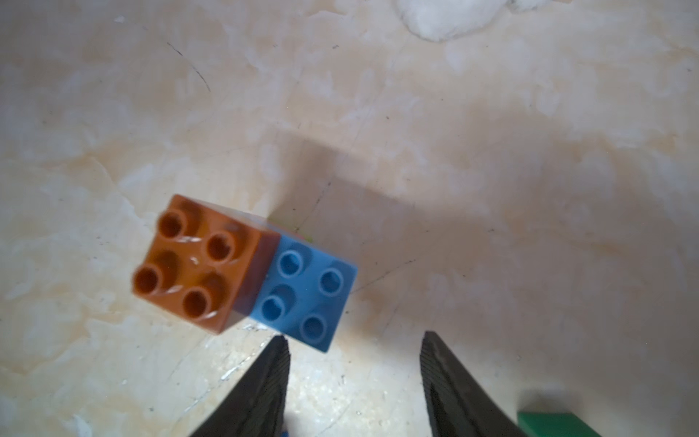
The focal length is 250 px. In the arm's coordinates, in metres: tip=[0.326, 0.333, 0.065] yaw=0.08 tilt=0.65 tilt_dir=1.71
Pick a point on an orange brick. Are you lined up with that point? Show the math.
Orange brick: at (197, 261)
Where the gripper would land if lowered straight down: (356, 323)
Offset right in the picture ≈ -0.047 m
Offset up in the picture ≈ 0.032 m
Picture right, in the arm's axes = (cos(yaw), sin(yaw)) = (cos(0.08), sin(0.08)) = (0.997, 0.080)
Picture up, in the arm's axes = (-sin(yaw), cos(yaw)) = (-0.080, 0.997)
Move = offset right × picture right + offset up × picture up = -0.047 × (0.997, 0.080) + 0.032 × (-0.080, 0.997) = (-0.049, 0.028) m
New position = tip + move = (0.326, 0.333) + (-0.049, 0.028) = (0.277, 0.361) m
Length of the move = √((-0.049)² + 0.028²) = 0.056 m
Lined up (within 0.02 m)? 0.056 ≥ 0.02, so no
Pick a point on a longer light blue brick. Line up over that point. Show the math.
Longer light blue brick: at (305, 298)
Where the gripper would land if lowered straight down: (356, 323)
Offset right in the picture ≈ -0.017 m
Offset up in the picture ≈ 0.020 m
Picture right, in the arm's axes = (cos(yaw), sin(yaw)) = (cos(0.08), sin(0.08)) = (0.997, 0.080)
Picture up, in the arm's axes = (-sin(yaw), cos(yaw)) = (-0.080, 0.997)
Move = offset right × picture right + offset up × picture up = -0.017 × (0.997, 0.080) + 0.020 × (-0.080, 0.997) = (-0.019, 0.019) m
New position = tip + move = (0.326, 0.333) + (-0.019, 0.019) = (0.307, 0.352) m
Length of the move = √((-0.019)² + 0.019²) = 0.027 m
Lined up before moving (within 0.02 m)? 0.027 ≥ 0.02, so no
